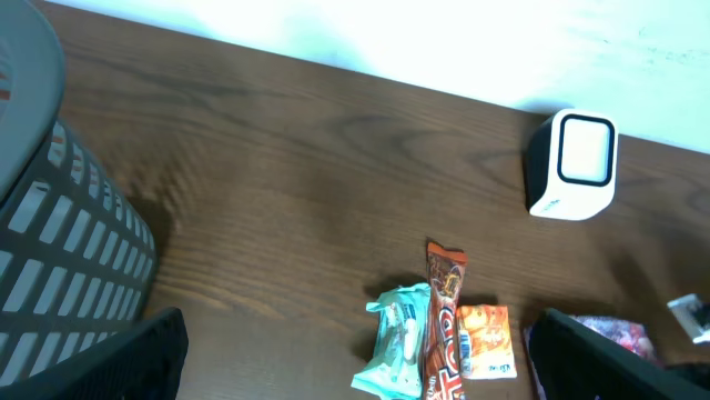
fingertips to the pale green packet at (391,377), forward component along the tool axis only (millimetres)? 168
Forward distance along the tool axis, fingertips to the long red snack wrapper at (447,261) (millimetres)? 287
How far ahead, along the approach direction, is the grey slatted basket at (78,243) from the gripper fingers (millimetres)? 121
